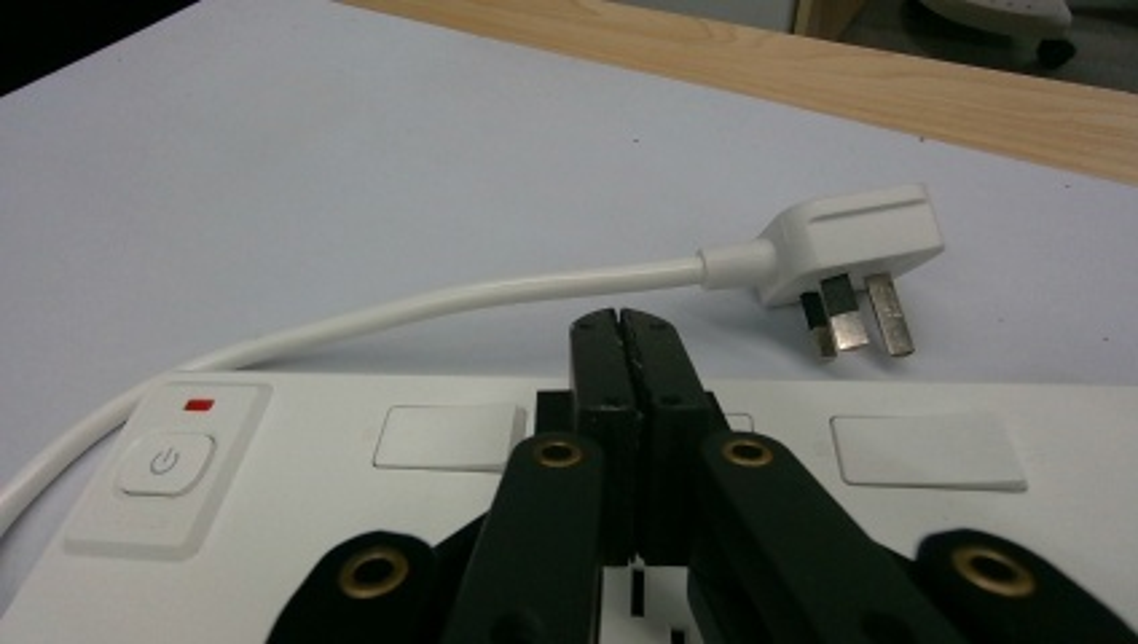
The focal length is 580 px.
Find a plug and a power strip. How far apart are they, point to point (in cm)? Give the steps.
Plug: pixel (838, 245), depth: about 12.6 cm
Power strip: pixel (267, 462), depth: about 11.6 cm
Gap across the image: about 12.7 cm
Depth gap = 12.6 - 11.6 = 1.0 cm
Distance = sqrt(gap across the image^2 + depth gap^2) = sqrt(12.7^2 + 1.0^2) = 12.7 cm
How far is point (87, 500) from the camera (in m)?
0.116
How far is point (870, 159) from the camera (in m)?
0.191
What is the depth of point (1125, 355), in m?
0.137
